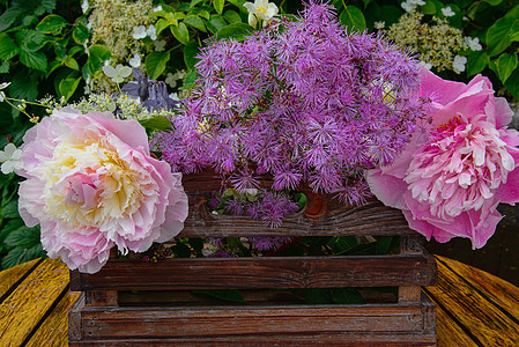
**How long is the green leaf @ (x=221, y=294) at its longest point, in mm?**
I make the green leaf @ (x=221, y=294) about 58mm.

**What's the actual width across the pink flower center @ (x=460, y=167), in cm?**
10.3cm wide.

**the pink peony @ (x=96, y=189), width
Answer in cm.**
Around 16.2cm, I'd say.

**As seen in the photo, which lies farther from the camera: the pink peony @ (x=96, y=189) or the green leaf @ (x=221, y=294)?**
I think the green leaf.

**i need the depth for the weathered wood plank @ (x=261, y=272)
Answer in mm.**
About 759mm from the camera.

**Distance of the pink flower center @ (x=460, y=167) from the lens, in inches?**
The pink flower center @ (x=460, y=167) sits about 26.9in away.

